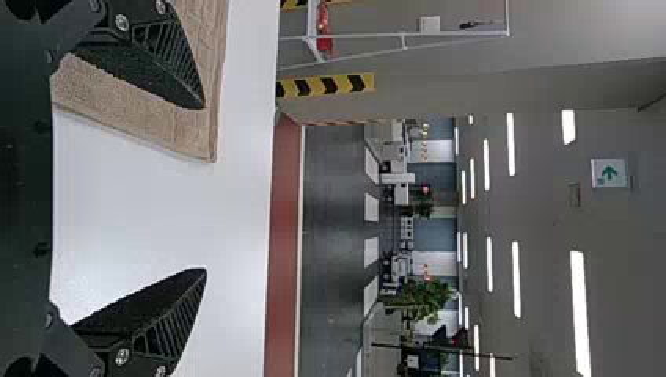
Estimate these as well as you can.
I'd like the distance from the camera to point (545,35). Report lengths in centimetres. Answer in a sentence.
The camera sees point (545,35) at a depth of 197.8 cm.
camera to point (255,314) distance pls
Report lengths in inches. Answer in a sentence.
Relative to the camera, point (255,314) sits at a depth of 23.9 in.
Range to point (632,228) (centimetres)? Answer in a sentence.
The distance from the camera to point (632,228) is 263.8 cm.
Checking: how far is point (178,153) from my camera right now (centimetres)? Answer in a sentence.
Along the camera's viewing axis, point (178,153) is 42.5 cm out.
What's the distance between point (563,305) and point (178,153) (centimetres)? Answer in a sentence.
Taking depth into account, point (563,305) and point (178,153) are 473.0 cm apart.
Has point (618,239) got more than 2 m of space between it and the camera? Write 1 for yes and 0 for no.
1
